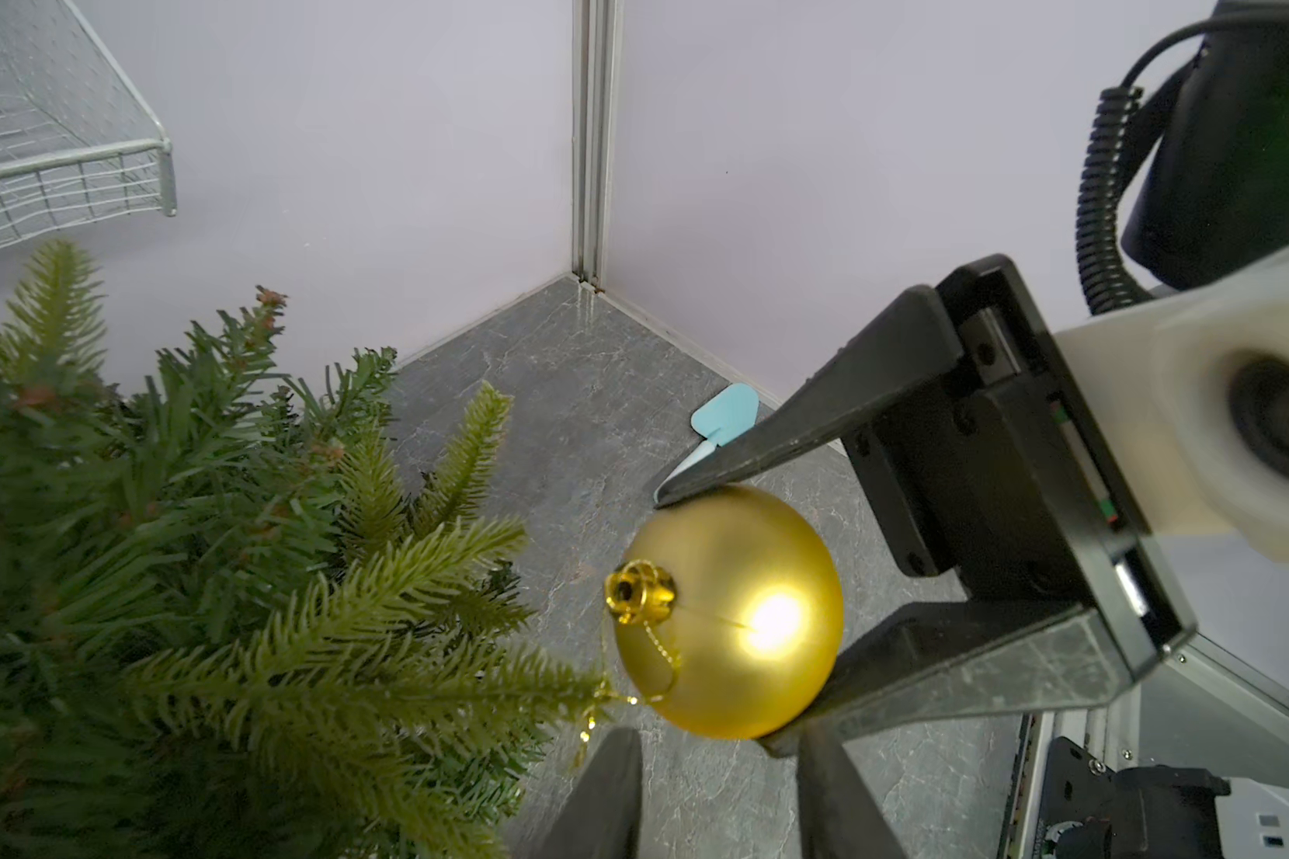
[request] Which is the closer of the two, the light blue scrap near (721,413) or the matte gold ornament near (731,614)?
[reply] matte gold ornament
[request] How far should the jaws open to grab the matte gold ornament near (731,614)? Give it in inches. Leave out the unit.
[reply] 2.0
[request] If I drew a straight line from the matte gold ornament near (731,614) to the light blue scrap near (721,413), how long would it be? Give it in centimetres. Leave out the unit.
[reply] 50.9
